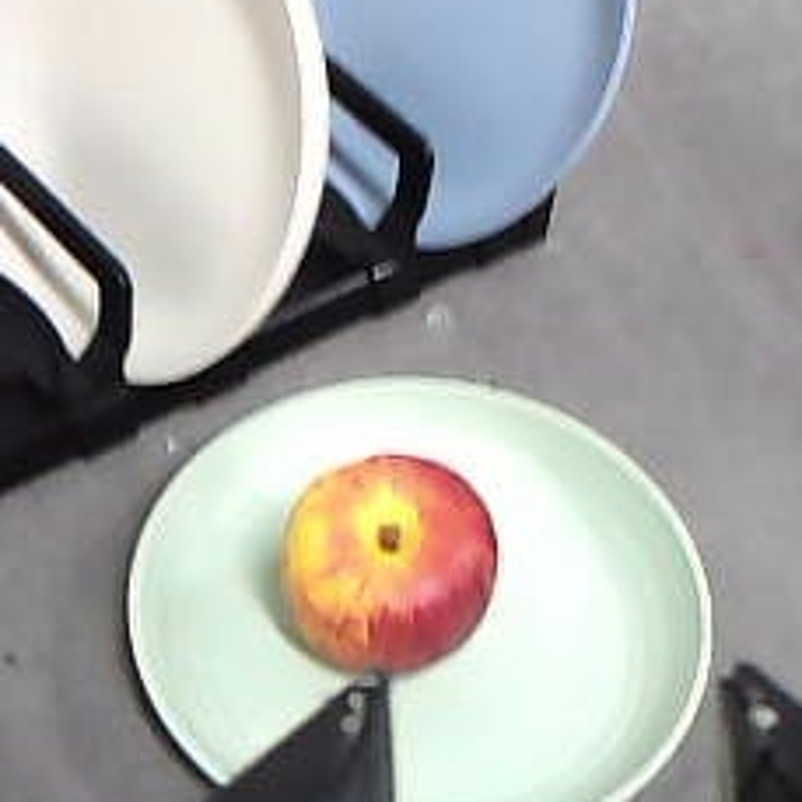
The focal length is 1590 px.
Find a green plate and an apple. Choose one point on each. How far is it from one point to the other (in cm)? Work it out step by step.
Green plate: at (569, 698), depth ≈ 55.1 cm
Apple: at (386, 537), depth ≈ 51.3 cm
Gap across the image ≈ 8.4 cm
Depth gap = 55.1 - 51.3 = 3.8 cm
Total distance = √(gap across the image² + depth gap²) = √(8.4² + 3.8²) = 9.2 cm
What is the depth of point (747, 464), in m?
0.645
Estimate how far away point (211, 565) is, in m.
0.563
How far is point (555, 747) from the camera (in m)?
0.538
